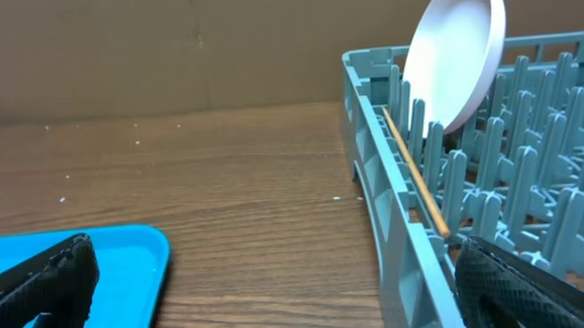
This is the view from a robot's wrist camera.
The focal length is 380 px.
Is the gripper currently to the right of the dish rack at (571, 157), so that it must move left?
no
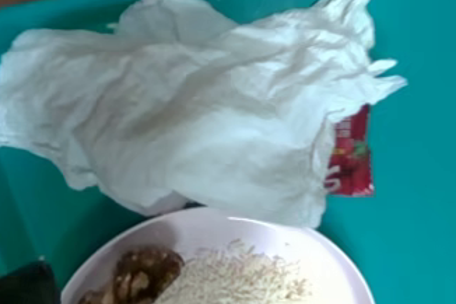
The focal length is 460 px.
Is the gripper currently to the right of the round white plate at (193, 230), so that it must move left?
yes
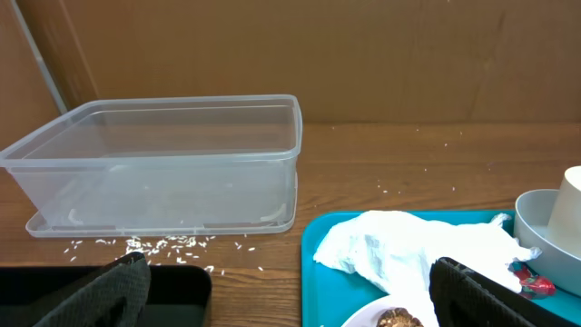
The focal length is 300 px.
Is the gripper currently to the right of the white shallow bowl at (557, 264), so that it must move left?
no
